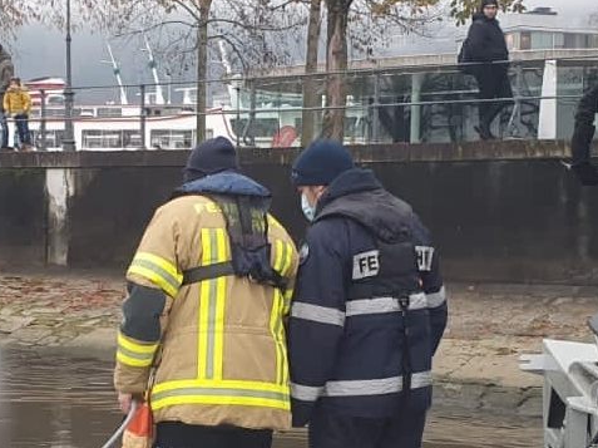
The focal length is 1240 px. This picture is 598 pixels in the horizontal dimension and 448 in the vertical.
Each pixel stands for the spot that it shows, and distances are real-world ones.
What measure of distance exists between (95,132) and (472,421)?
21.2 metres

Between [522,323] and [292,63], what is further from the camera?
[292,63]

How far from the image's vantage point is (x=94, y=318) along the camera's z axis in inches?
617

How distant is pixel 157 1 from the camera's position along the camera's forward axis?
2092 centimetres

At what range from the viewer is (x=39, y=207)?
61.9ft

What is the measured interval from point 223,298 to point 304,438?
6.22m

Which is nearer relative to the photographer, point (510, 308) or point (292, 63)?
point (510, 308)

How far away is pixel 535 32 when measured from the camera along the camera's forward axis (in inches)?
1273

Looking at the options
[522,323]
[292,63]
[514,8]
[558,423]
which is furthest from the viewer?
[292,63]

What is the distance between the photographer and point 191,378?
3.78m

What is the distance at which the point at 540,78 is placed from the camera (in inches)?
634

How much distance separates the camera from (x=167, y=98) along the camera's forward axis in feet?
67.2

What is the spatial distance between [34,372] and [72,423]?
291 centimetres

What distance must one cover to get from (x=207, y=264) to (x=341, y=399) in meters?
0.62

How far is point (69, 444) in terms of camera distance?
32.4 ft

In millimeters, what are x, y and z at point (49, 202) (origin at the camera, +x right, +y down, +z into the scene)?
(-3781, -323, 18791)

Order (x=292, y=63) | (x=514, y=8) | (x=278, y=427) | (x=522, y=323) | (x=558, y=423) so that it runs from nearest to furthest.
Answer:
(x=278, y=427), (x=558, y=423), (x=522, y=323), (x=514, y=8), (x=292, y=63)

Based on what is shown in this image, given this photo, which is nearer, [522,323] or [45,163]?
[522,323]

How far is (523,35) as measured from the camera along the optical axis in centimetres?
3631

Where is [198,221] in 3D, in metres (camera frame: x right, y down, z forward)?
(-0.31, -0.01, 3.89)

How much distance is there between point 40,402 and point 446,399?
3884 mm

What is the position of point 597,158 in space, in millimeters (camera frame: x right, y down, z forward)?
(3486, -757, 14700)

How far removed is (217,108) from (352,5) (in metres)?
2.53
